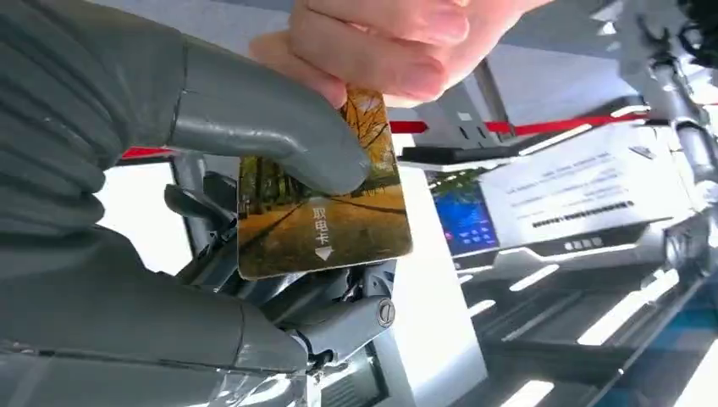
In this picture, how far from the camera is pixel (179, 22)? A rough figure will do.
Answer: 162 cm
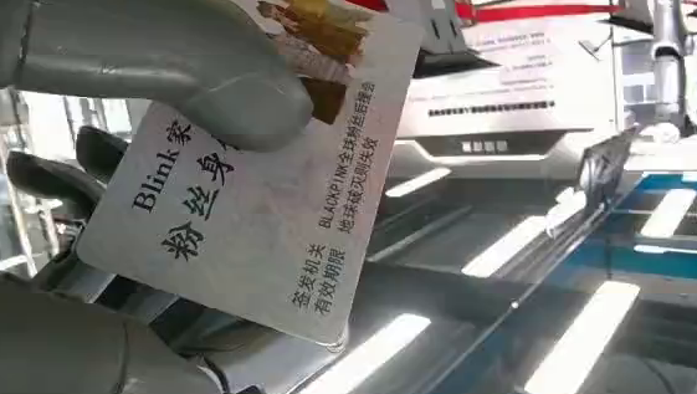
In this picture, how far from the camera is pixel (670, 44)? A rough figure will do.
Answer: 183 cm
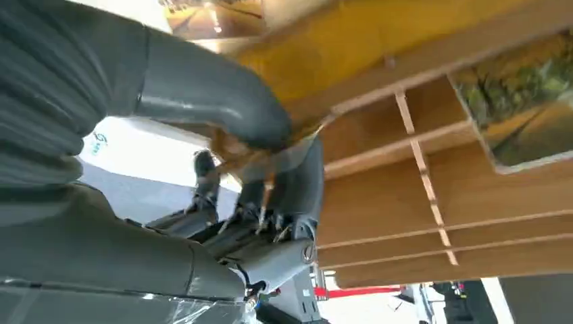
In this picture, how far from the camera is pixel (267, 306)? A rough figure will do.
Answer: 138 cm
